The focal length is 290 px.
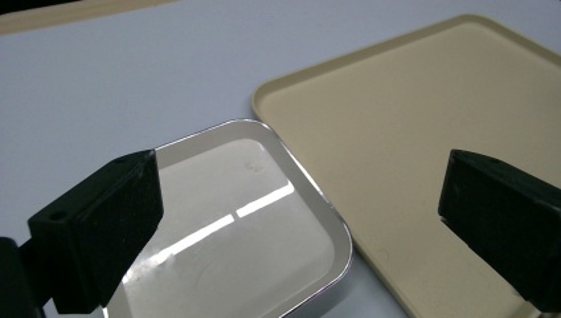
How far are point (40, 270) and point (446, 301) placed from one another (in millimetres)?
213

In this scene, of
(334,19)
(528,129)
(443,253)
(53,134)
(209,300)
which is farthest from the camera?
(334,19)

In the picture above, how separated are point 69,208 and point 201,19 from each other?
36.6cm

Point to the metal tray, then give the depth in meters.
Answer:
[245,219], 0.210 meters

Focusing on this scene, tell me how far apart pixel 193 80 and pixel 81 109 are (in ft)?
0.35

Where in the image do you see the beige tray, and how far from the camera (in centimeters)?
(409, 113), 28.8 centimeters

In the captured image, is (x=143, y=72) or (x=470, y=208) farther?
(x=143, y=72)

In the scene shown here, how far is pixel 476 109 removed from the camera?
0.988 feet

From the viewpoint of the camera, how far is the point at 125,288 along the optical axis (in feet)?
0.58

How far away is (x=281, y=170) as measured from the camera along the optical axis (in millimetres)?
238

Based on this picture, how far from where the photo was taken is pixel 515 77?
340 mm

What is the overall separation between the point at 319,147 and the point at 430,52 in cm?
22.1

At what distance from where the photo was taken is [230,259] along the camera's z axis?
0.629 ft

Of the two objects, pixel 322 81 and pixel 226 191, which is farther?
pixel 322 81

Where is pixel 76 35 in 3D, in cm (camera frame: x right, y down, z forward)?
(-23.9, -14.5, 33.3)

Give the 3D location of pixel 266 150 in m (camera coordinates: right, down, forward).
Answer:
(-0.012, -0.008, 0.249)

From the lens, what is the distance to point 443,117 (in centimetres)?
28.9

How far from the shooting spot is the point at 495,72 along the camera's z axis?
344 millimetres

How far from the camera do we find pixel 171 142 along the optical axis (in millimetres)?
235
